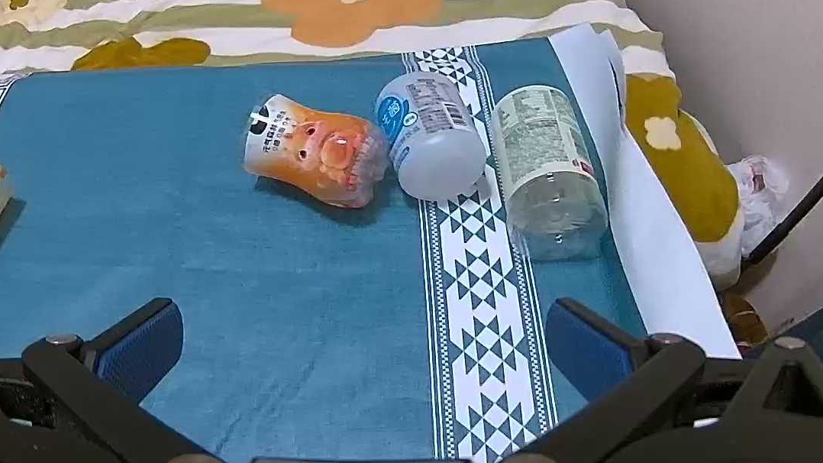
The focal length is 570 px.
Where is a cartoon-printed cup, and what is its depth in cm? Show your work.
Location: (332, 156)
Opposite edges: (246, 133), (384, 172)
Span in the image = sqrt((384 - 246)^2 + (172 - 133)^2) = 143 px
Actual span ≈ 9.4 cm
Distance = focal length * actual span / span in the image = 570 * 9.4 / 143 = 37.5 cm
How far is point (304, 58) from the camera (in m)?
0.81
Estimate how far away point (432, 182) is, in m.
0.38
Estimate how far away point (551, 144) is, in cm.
34.7
